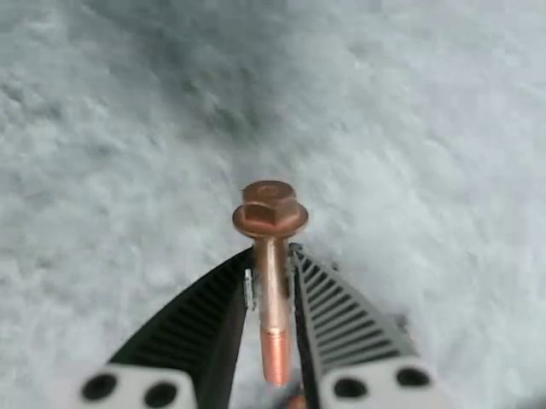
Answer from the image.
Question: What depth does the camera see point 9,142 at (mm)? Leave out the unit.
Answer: 136

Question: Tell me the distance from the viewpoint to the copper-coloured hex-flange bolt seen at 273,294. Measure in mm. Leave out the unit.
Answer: 119

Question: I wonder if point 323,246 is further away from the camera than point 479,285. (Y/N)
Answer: N

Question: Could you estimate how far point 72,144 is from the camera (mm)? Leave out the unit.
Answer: 141

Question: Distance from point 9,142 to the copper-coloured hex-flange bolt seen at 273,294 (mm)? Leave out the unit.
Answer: 106

